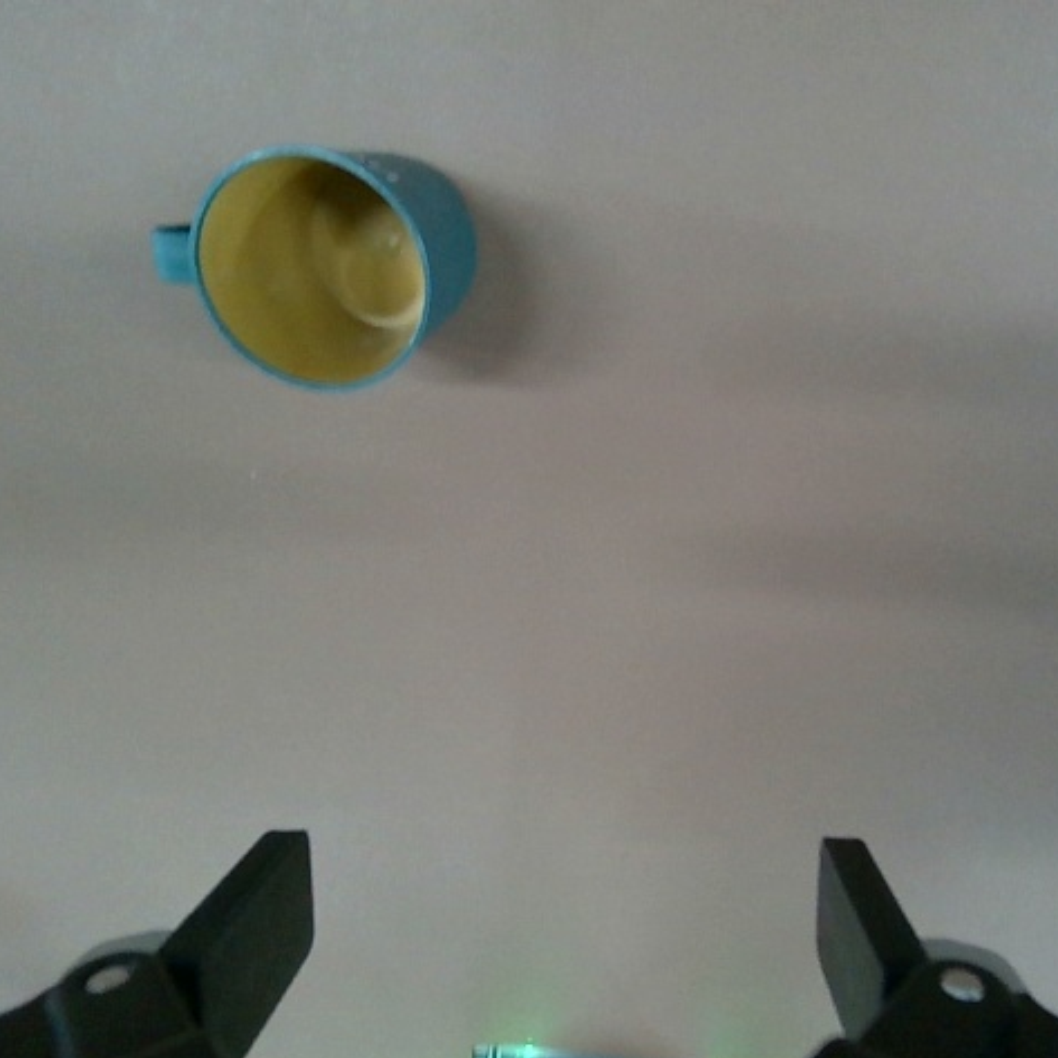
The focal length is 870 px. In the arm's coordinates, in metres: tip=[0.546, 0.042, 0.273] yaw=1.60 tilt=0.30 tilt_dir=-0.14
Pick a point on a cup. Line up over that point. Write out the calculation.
Cup: pixel (327, 258)
Going straight down, the gripper lands at: (629, 440)
Offset right in the picture ≈ -0.134 m
Offset up in the picture ≈ 0.084 m
Picture right, in the arm's axes = (cos(yaw), sin(yaw)) = (cos(1.60), sin(1.60)) = (-0.029, 1.000)
Picture up, in the arm's axes = (-sin(yaw), cos(yaw)) = (-1.000, -0.029)
Move = offset right · picture right + offset up · picture up = -0.134 · (-0.029, 1.000) + 0.084 · (-1.000, -0.029) = (-0.080, -0.136) m
Goal = tip + move = (0.546, 0.042) + (-0.080, -0.136) = (0.466, -0.094) m
Length of the move = √((-0.080)² + (-0.136)²) = 0.158 m
Lined up before moving (within 0.02 m)? 0.158 ≥ 0.02, so no
